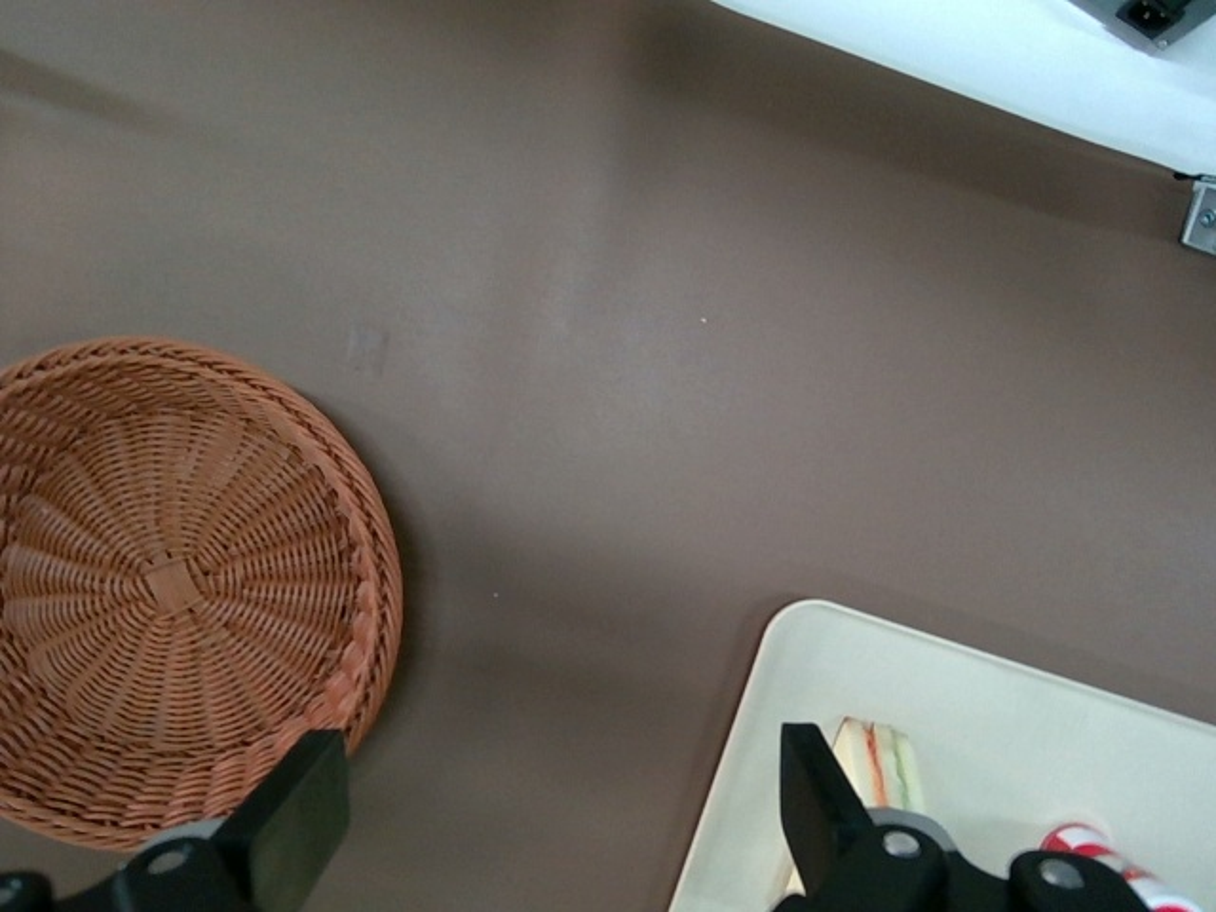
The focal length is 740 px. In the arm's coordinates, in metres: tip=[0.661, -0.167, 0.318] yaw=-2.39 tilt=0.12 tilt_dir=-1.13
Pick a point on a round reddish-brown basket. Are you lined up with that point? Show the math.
Round reddish-brown basket: pixel (200, 570)
Where the gripper would land: (575, 520)
Offset right in the image ≈ -0.237 m
Offset up in the image ≈ -0.026 m
Image right, in the arm's axes = (cos(yaw), sin(yaw)) = (cos(-2.39), sin(-2.39)) = (-0.731, -0.683)
Image up, in the arm's axes = (-sin(yaw), cos(yaw)) = (0.683, -0.731)
Move = offset right × image right + offset up × image up = -0.237 × (-0.731, -0.683) + (-0.026) × (0.683, -0.731) = (0.155, 0.181) m
New position = tip + move = (0.661, -0.167) + (0.155, 0.181) = (0.816, 0.014) m
Distance to move = √(0.155² + 0.181²) = 0.238 m
Lined up (within 0.02 m)? 0.238 ≥ 0.02, so no
